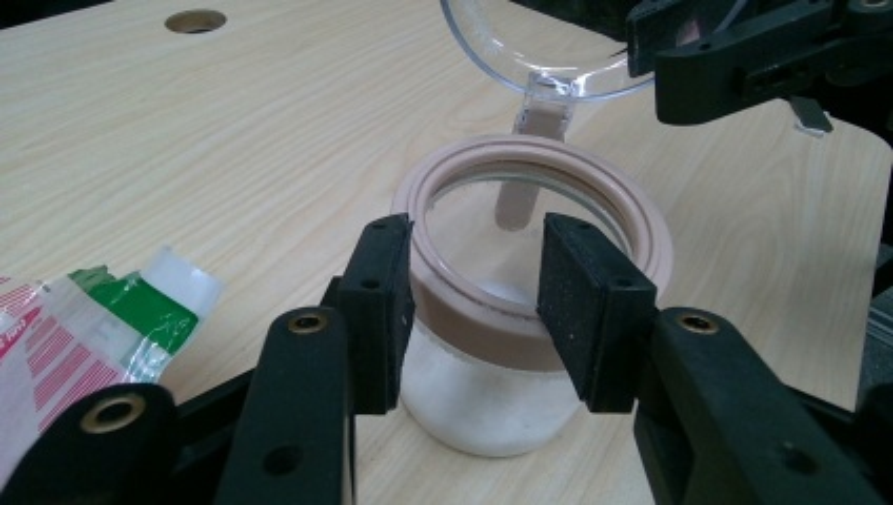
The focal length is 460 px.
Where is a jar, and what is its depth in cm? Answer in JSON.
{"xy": [487, 394], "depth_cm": 14.4}
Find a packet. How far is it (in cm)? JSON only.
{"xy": [97, 329], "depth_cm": 12.7}
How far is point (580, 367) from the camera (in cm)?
8.4
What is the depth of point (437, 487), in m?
0.167
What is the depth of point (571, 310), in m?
0.088
